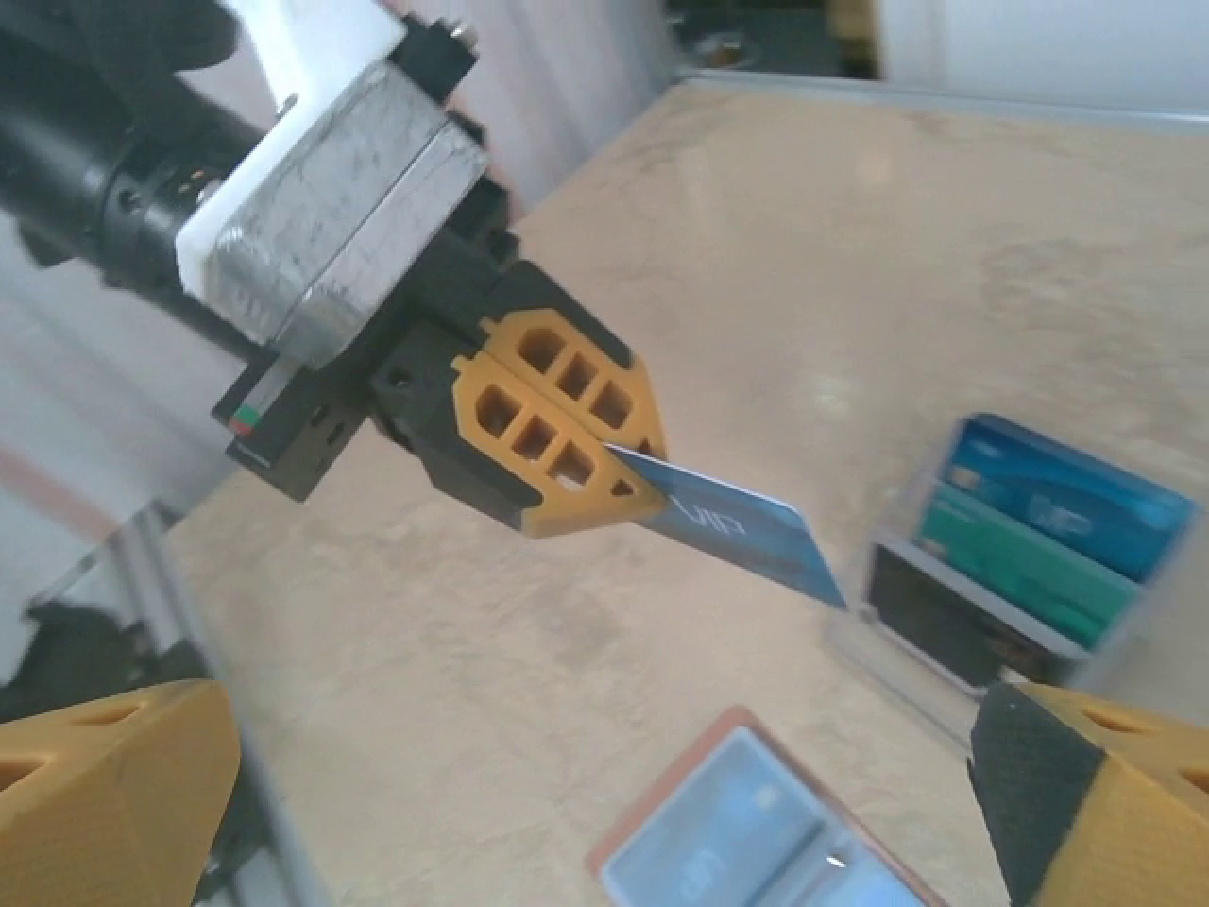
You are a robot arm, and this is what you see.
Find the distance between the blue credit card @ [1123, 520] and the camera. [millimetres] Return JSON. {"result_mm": 295}
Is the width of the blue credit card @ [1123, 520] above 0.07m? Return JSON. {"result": false}
